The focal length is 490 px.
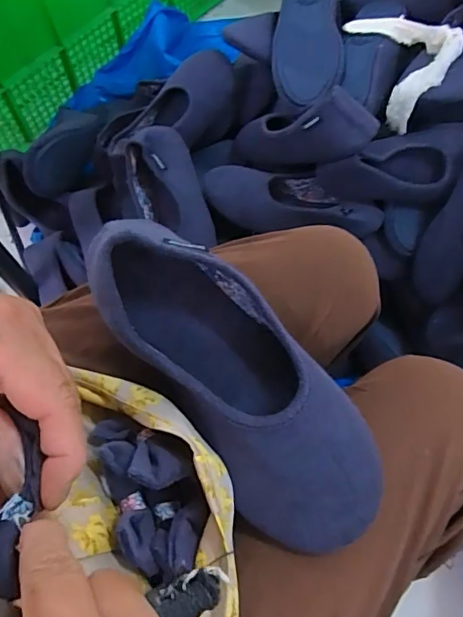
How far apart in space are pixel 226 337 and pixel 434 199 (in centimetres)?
48.3

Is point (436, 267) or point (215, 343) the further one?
point (436, 267)

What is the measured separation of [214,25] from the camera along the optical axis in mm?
1162

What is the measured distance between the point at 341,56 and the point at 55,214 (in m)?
0.52

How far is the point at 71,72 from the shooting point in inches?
40.55

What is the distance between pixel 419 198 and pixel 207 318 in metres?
0.47

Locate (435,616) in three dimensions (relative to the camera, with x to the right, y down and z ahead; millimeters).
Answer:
(293, 442, 694)

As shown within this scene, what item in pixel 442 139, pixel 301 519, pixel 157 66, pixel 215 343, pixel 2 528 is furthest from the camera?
pixel 157 66

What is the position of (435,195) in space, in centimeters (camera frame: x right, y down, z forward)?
(28.7, -15.8, 68.0)

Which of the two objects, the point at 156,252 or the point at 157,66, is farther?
the point at 157,66

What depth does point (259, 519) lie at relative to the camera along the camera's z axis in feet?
0.98

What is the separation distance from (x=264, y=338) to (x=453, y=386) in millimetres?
144

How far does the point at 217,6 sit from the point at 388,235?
0.88 m

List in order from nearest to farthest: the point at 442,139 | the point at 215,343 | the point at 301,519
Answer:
the point at 301,519
the point at 215,343
the point at 442,139

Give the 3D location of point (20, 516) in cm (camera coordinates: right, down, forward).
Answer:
(-8.7, 8.6, 20.2)

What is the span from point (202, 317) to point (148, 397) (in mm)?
71

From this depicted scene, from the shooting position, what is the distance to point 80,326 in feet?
1.20

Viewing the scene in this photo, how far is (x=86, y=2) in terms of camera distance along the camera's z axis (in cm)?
93.0

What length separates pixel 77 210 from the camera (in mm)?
789

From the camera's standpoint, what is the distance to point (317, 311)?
37.2cm

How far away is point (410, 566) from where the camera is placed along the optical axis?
0.32 m

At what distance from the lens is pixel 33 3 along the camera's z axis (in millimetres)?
855

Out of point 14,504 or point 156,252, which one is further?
point 156,252
